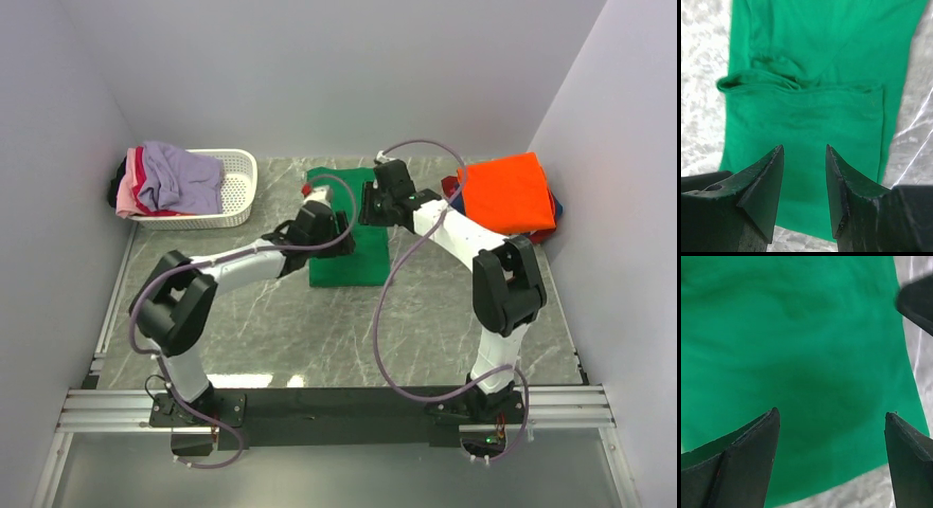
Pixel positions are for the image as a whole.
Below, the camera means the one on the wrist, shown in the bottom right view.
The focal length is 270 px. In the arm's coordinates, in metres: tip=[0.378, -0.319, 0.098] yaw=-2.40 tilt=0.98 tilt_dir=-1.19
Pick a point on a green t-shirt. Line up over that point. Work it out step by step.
Green t-shirt: at (782, 336)
Going straight down, the gripper lands at: (792, 407)
Error right in the image: about -0.010 m
Error up in the image: about 0.056 m
Image right, in the arm's axes = (cos(yaw), sin(yaw)) = (cos(-2.40), sin(-2.40)) = (-0.737, -0.675)
Image up, in the arm's axes = (-sin(yaw), cos(yaw)) = (0.675, -0.737)
Move = error right * image right + error up * image up = -0.010 * (-0.737, -0.675) + 0.056 * (0.675, -0.737) = (0.045, -0.035) m
Target = tip + move = (0.378, -0.319) + (0.045, -0.035) = (0.423, -0.354) m
Length of the move = sqrt(0.045^2 + (-0.035)^2) = 0.057 m
Lined up already (within 0.02 m)? 0.057 >= 0.02, so no
